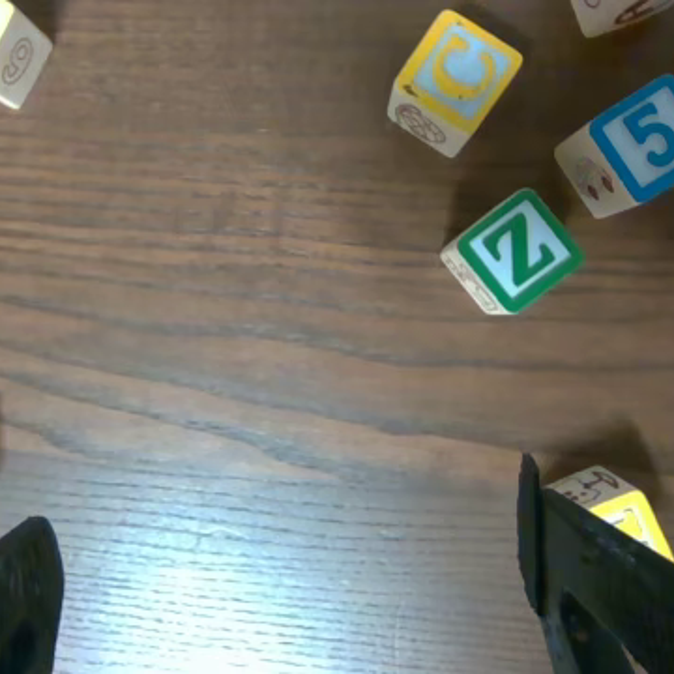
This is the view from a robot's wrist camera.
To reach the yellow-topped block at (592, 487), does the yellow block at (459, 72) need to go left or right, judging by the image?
Right.
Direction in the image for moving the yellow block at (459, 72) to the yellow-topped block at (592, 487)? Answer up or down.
Down.
